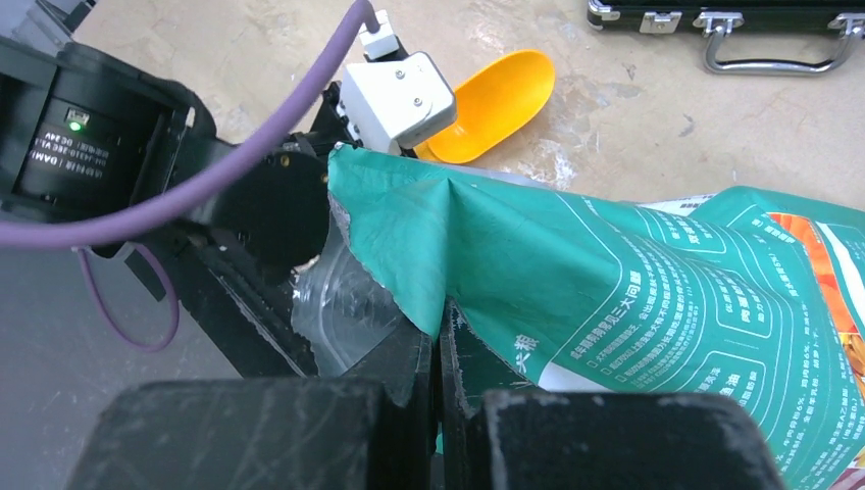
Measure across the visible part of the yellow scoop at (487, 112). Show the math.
True size ≈ 5.8 cm
Edge pixels: (465, 83), (505, 136)
Apparent size = √((505 − 465)² + (136 − 83)²) = 66 px
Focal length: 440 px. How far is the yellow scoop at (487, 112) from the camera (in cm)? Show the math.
Distance = focal length × true size ÷ apparent size = 440 × 5.8 ÷ 66 = 38.7 cm
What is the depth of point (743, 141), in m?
0.368
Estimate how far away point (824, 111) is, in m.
0.358
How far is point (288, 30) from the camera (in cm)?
47.5
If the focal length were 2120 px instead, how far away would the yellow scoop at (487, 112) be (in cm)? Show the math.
Distance = focal length × true size ÷ apparent size = 2120 × 5.8 ÷ 66 = 186.3 cm
